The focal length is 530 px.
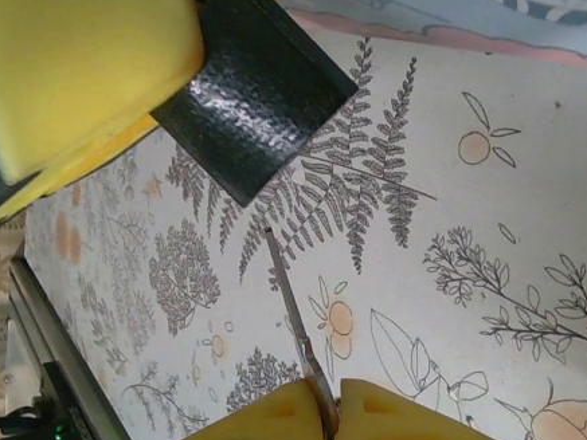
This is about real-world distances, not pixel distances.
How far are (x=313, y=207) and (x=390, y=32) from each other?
6.0 centimetres

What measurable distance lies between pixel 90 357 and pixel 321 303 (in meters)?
0.262

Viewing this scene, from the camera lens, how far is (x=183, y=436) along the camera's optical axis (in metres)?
0.253

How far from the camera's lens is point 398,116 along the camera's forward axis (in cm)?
13.9

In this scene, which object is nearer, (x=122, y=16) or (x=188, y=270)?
(x=122, y=16)

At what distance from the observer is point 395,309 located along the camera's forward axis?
0.142 meters

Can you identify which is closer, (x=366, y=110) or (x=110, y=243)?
(x=366, y=110)

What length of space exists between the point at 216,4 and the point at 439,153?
0.224 feet

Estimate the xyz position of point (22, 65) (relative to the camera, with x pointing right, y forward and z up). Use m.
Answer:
(-0.040, 0.079, 0.023)

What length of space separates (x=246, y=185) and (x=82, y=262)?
32.1 centimetres

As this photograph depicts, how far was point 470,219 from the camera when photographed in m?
0.122

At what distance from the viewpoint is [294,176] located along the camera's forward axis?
177 mm

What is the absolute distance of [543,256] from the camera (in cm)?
10.8

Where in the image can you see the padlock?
[253, 91]

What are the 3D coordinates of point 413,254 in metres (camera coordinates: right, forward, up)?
(0.031, 0.137, -0.009)

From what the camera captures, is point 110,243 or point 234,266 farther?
point 110,243

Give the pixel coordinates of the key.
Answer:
(297, 319)

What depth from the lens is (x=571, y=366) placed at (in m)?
0.103

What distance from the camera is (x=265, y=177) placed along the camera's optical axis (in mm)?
95
